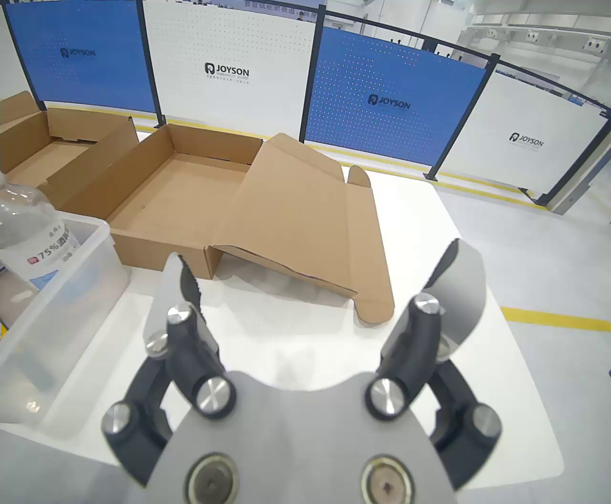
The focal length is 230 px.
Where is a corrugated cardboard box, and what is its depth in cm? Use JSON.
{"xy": [200, 194], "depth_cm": 42.9}
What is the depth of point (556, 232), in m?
2.087
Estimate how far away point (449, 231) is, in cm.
47.5
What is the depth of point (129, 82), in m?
2.085
